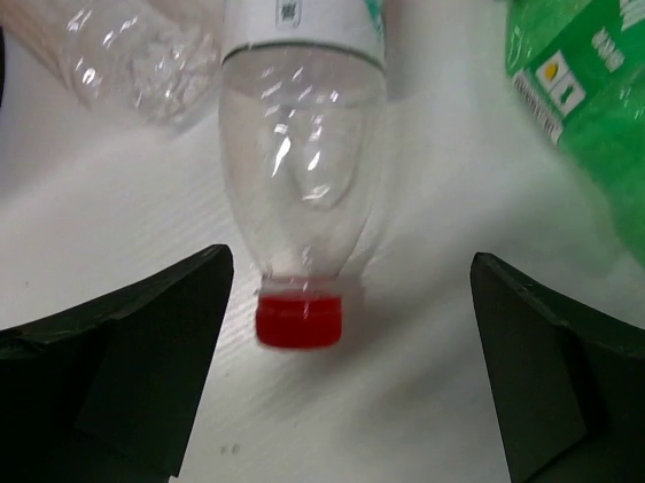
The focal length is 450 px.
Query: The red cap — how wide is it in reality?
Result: approx. 1.9 centimeters
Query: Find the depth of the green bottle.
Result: approx. 13.9 centimeters
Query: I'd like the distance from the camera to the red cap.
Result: approx. 15.6 centimeters
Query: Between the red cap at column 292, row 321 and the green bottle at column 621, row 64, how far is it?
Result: approx. 13.5 centimeters
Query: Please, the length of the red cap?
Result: approx. 3.0 centimeters
